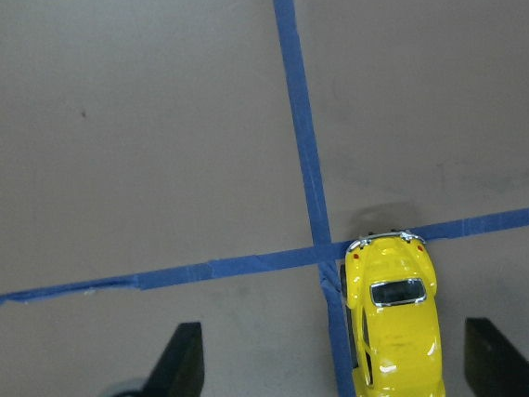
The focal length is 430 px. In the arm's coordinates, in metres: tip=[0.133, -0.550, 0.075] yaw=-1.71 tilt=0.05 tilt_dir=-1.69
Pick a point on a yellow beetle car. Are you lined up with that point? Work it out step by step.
Yellow beetle car: pixel (395, 323)
Where the gripper would land: (313, 263)
Offset right in the picture ≈ 0.036 m
Offset up in the picture ≈ -0.021 m
Picture right, in the arm's axes = (cos(yaw), sin(yaw)) = (cos(-1.71), sin(-1.71)) = (-0.139, -0.990)
Picture up, in the arm's axes = (-sin(yaw), cos(yaw)) = (0.990, -0.139)
Move = offset right × picture right + offset up × picture up = 0.036 × (-0.139, -0.990) + (-0.021) × (0.990, -0.139) = (-0.026, -0.033) m
Target = tip + move = (0.133, -0.550) + (-0.026, -0.033) = (0.107, -0.583) m
Length of the move = √((-0.026)² + (-0.033)²) = 0.042 m
Lined up (within 0.02 m)? 0.042 ≥ 0.02, so no
